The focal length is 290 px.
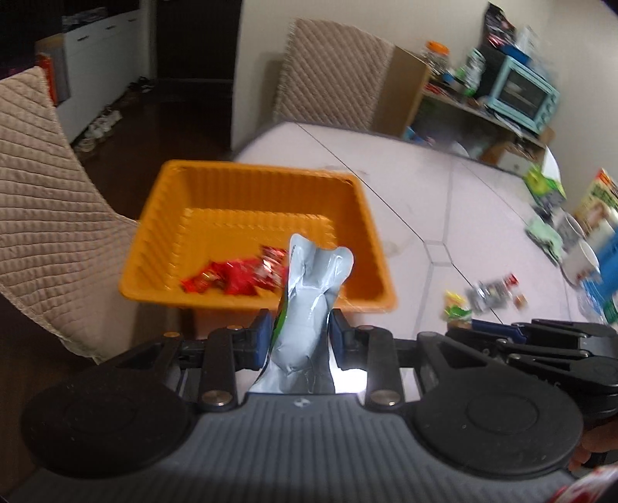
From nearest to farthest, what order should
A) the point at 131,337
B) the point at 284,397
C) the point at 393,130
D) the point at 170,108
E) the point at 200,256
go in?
the point at 284,397, the point at 200,256, the point at 131,337, the point at 393,130, the point at 170,108

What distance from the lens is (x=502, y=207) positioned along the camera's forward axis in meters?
0.586

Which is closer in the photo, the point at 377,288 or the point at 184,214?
the point at 377,288

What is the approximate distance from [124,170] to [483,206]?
1.839 meters

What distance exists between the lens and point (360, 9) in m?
0.982

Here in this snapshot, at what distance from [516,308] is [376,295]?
1.021 ft

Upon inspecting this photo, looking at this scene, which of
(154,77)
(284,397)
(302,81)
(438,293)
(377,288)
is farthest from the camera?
(154,77)

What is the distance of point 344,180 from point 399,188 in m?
0.185

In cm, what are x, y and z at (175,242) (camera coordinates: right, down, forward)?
(-16.3, -0.2, 34.9)

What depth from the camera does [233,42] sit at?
7.318 feet

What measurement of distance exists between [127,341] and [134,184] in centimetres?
121.9

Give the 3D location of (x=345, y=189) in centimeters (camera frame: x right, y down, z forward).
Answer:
(6.3, -7.8, 40.2)

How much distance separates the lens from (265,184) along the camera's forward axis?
39.0 cm

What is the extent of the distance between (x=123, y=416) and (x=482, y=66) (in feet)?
5.205

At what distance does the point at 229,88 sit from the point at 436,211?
260.6cm

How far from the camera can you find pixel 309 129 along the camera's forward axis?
615mm

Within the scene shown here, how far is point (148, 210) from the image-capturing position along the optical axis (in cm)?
29.6

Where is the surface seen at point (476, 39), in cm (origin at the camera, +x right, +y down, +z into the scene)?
(92.0, -107.4, 100.8)

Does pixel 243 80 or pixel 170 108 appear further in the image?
pixel 170 108

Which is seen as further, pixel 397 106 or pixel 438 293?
pixel 397 106

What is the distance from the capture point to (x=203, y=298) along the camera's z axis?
9.55 inches

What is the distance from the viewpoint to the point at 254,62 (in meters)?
1.199

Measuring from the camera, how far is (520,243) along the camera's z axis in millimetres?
507
